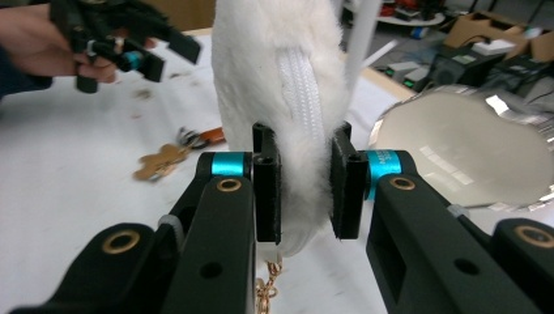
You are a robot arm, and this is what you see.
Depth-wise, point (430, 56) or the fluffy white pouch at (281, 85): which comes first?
The nearer one is the fluffy white pouch at (281, 85).
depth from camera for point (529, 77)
The camera is 1.356m from point (529, 77).
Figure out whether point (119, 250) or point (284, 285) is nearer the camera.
Looks like point (119, 250).
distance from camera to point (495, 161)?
Looks like 0.221m.
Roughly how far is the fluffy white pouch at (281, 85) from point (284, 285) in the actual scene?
Just about 0.170m.
